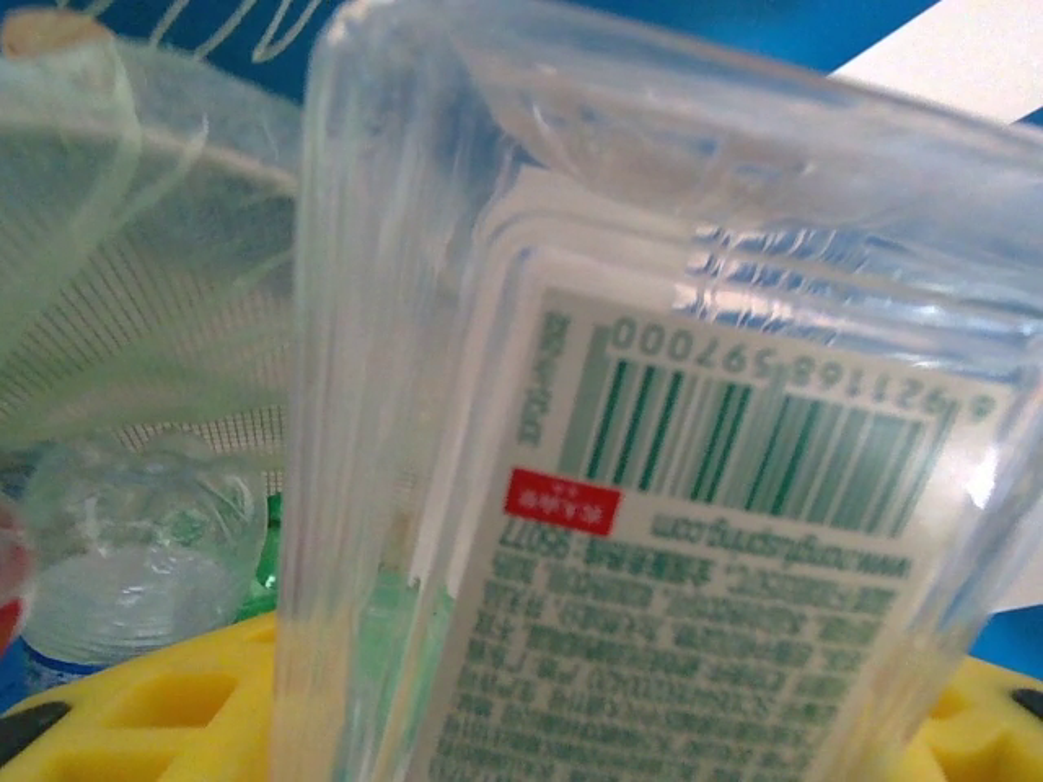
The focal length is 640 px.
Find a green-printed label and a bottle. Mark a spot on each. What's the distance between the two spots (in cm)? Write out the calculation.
Green-printed label: at (714, 497), depth ≈ 5.7 cm
Bottle: at (150, 536), depth ≈ 17.1 cm
Gap in the image plane ≈ 12.1 cm
Depth gap = 17.1 - 5.7 = 11.4 cm
Straight-line distance = √(gap in the image plane² + depth gap²) = √(12.1² + 11.4²) = 16.6 cm
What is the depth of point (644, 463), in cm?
5.6
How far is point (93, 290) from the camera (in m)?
0.154
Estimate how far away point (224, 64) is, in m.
0.215
